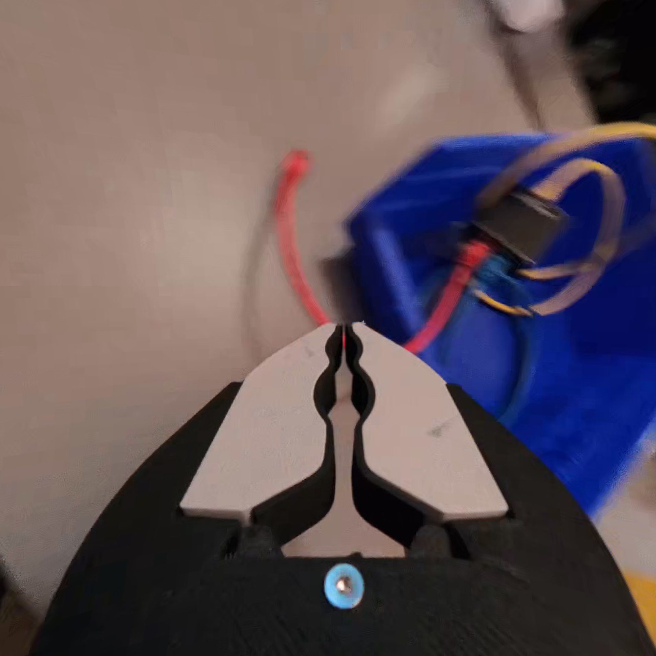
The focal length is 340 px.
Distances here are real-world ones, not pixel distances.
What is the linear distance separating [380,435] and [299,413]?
0.021 metres

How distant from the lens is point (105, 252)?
0.185 m

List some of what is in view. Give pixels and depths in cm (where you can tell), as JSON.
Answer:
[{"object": "dark switch", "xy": [522, 224], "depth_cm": 23.9}, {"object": "red ethernet cord", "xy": [291, 250]}, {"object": "blue bin", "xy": [596, 360], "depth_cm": 35.4}, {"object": "free red plug", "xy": [296, 160], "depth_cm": 23.9}]

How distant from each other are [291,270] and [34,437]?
0.158 meters

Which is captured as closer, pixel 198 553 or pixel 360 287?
pixel 198 553

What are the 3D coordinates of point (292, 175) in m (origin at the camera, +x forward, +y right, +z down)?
(0.238, -0.023, -0.102)

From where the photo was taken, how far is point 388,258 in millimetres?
207

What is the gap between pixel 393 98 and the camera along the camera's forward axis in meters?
0.309

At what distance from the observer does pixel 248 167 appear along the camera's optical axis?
232 mm

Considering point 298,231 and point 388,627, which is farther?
point 298,231

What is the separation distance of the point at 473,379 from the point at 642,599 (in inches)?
9.18

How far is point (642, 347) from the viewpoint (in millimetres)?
335

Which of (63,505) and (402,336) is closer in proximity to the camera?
(63,505)

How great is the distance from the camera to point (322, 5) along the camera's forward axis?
0.942ft

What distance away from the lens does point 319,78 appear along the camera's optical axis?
0.273 meters

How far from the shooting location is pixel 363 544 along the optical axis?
221mm

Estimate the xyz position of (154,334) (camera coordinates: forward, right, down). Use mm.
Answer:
(188, -92, 4)

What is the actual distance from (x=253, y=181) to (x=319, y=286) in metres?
0.080
